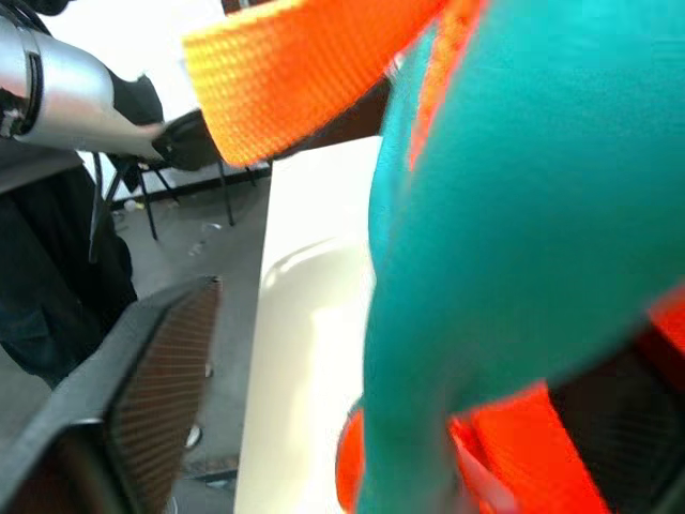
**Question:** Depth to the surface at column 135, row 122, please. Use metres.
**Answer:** 0.292 metres

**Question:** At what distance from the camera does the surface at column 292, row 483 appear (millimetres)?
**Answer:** 238 millimetres

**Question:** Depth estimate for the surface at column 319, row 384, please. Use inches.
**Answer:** 11.5 inches

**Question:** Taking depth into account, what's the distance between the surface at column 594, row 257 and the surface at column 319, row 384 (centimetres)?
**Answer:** 25.9 centimetres

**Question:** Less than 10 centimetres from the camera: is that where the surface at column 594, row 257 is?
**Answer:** yes

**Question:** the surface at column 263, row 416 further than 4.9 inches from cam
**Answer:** yes

